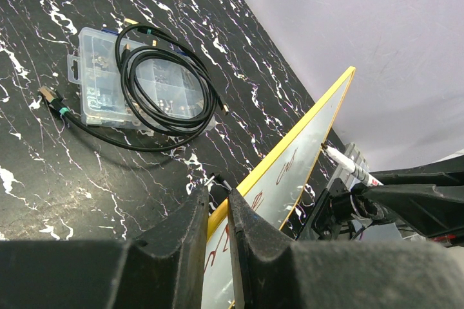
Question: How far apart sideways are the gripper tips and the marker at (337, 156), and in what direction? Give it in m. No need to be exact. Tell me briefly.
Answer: 0.10 metres right, approximately.

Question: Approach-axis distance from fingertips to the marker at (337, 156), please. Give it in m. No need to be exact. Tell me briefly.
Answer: Something like 0.07 metres.

